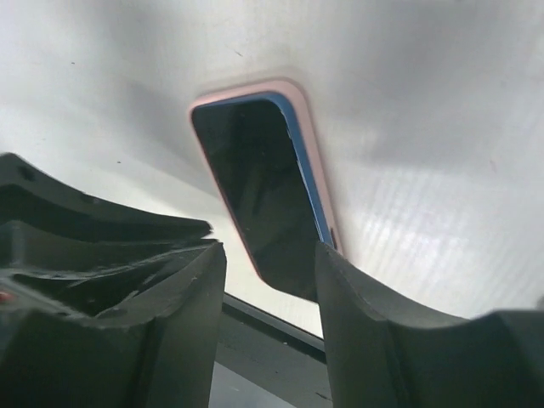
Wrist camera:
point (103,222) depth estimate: 17.1 centimetres.
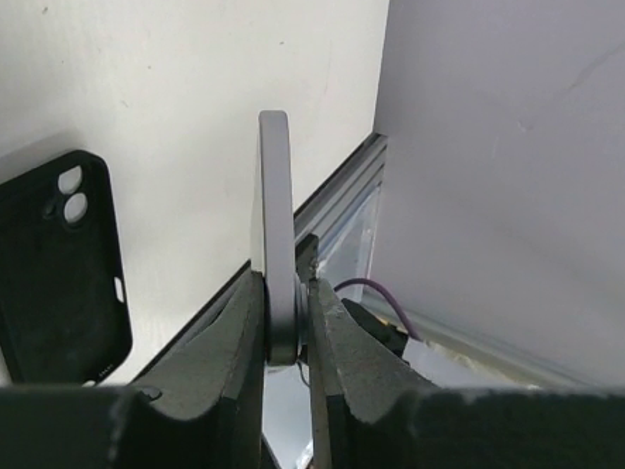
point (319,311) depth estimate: 11.4 centimetres.
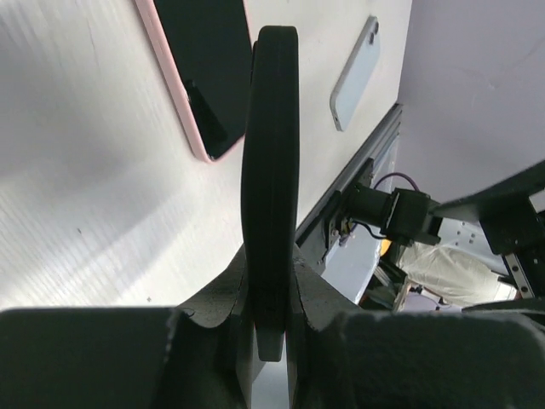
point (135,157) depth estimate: 19.5 centimetres.
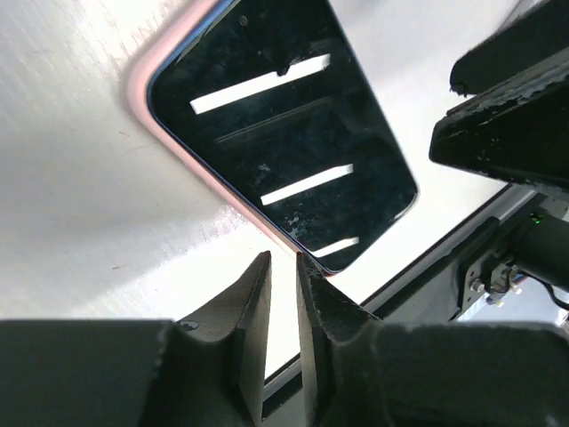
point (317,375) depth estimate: 6.4 centimetres.
